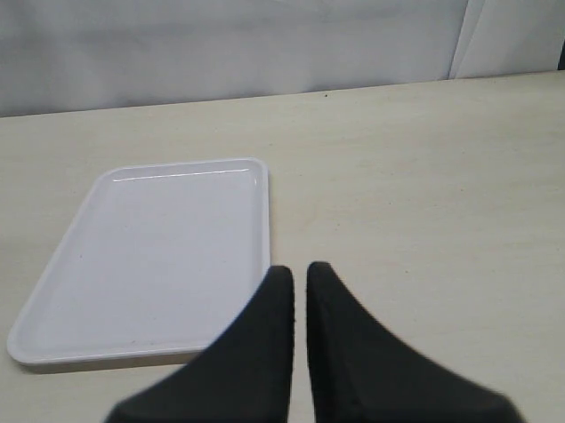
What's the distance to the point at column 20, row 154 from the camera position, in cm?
about 60.8 cm

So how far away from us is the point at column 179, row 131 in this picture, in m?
about 0.640 m

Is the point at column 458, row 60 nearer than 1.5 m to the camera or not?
yes

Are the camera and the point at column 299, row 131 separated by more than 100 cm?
no

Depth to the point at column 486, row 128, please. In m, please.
about 0.591 m

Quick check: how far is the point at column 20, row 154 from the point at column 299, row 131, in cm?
about 38.6 cm

